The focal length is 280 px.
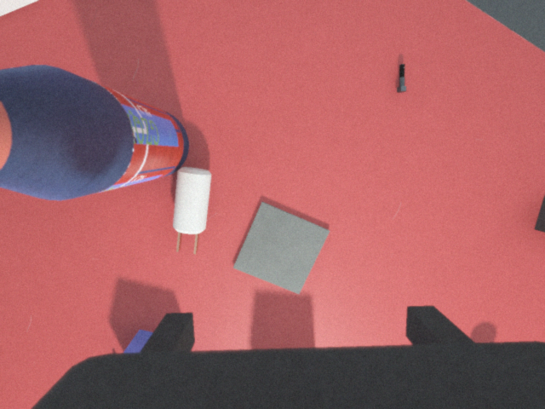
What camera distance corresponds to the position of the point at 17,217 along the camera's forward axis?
21.7cm

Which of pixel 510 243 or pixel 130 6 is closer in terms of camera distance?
pixel 130 6

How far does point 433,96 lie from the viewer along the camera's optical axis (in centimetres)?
21.0

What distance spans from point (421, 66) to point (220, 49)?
14.5 centimetres

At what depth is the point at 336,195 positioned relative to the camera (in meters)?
0.221

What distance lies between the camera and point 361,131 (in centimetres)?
21.3

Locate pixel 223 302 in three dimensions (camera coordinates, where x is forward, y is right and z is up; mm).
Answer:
(234, -40, -80)

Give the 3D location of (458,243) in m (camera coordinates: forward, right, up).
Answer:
(0.231, 0.151, -0.031)

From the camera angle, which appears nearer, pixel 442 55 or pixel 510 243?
pixel 442 55

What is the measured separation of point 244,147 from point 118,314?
17.1cm

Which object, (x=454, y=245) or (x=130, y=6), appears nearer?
(x=130, y=6)

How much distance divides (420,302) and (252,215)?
0.159 metres

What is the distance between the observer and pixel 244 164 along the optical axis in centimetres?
21.4

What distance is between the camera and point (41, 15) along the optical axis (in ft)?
0.632

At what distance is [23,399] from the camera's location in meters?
0.245

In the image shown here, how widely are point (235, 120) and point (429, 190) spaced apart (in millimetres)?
159

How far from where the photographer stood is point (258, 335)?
0.241m
